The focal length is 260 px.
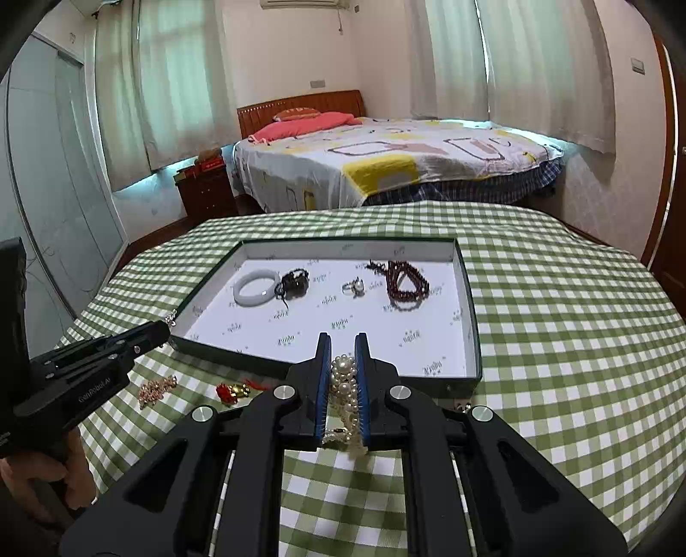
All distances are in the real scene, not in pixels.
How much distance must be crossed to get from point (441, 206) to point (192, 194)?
2051 mm

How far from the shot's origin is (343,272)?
35.3 cm

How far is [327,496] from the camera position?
138 millimetres

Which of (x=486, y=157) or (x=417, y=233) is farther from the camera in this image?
(x=486, y=157)

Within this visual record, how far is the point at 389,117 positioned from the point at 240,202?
169.4 cm

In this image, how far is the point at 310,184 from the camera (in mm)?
766

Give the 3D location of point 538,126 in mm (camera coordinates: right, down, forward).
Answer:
(1130, -870, 1024)

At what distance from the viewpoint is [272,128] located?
192.2cm

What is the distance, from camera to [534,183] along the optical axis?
995 mm

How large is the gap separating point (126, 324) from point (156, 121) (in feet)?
7.51

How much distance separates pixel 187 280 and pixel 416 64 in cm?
225.0

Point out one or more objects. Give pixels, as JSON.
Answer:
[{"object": "white pearl strand", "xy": [345, 388]}]

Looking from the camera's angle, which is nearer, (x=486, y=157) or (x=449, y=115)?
(x=486, y=157)

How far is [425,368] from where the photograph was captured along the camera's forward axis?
8.56 inches

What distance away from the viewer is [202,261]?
44.8 centimetres

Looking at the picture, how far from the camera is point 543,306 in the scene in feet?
0.81

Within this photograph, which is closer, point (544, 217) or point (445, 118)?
point (544, 217)

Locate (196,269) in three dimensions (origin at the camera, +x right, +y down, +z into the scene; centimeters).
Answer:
(-26.6, -1.2, 42.6)
